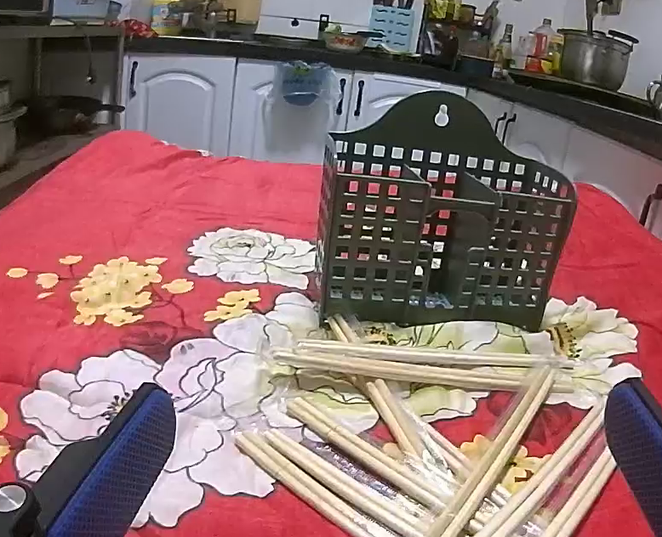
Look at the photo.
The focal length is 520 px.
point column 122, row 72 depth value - 1685 mm
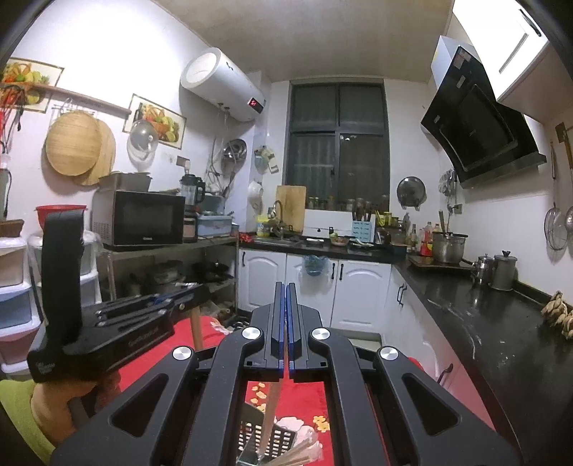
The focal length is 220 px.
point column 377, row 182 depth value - 2086 mm
